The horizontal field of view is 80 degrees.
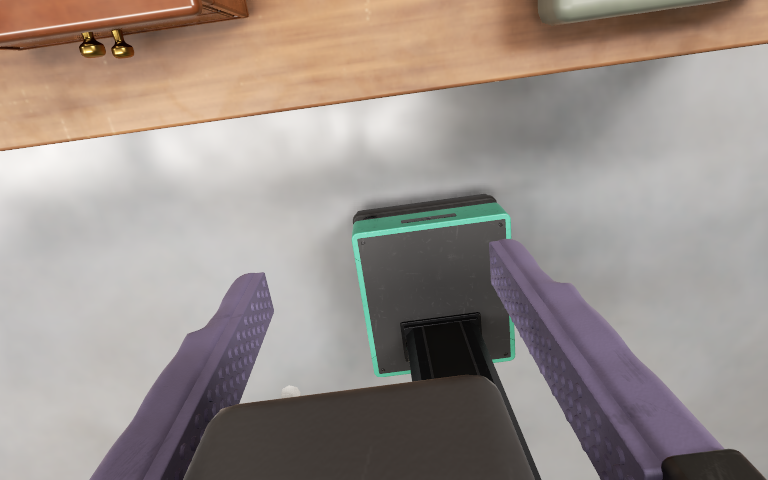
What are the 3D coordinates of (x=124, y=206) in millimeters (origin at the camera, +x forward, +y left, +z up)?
(1331, 754, 97)

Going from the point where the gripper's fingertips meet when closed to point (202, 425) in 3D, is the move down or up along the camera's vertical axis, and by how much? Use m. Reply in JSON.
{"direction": "down", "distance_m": 0.028}

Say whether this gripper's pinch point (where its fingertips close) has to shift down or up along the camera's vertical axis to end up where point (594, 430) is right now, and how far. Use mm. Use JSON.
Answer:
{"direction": "down", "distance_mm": 23}

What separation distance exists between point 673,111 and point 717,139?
166 millimetres

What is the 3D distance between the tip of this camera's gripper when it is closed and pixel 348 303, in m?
1.318

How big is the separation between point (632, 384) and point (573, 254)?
1.446 meters

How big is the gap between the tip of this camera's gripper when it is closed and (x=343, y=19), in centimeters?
30.7

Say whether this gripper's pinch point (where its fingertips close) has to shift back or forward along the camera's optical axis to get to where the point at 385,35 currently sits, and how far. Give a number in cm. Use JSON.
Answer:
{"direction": "forward", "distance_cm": 23.3}

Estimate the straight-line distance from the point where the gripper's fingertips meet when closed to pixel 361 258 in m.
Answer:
0.983

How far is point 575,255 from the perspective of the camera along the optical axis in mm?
1430

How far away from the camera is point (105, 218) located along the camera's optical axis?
134.3 centimetres

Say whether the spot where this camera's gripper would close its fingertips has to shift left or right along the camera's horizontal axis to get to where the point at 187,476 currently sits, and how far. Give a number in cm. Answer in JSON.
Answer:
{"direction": "left", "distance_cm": 1.6}

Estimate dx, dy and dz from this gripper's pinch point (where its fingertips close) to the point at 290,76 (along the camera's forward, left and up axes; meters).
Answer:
(0.242, 0.082, 0.160)

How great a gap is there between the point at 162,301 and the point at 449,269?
91.8 cm

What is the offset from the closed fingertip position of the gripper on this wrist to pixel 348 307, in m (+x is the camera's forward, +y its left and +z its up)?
(1.305, 0.112, -0.203)

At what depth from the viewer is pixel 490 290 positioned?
1.192m

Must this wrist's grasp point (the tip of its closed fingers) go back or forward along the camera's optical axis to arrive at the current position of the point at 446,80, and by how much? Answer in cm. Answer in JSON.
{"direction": "forward", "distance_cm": 24.7}

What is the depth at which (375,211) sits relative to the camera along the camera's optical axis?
126.4 cm

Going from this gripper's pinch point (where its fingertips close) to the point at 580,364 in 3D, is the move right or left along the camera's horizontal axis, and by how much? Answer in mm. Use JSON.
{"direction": "right", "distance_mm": 43}

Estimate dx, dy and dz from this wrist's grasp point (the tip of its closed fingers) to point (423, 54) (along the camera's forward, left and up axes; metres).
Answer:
(0.239, -0.037, 0.178)
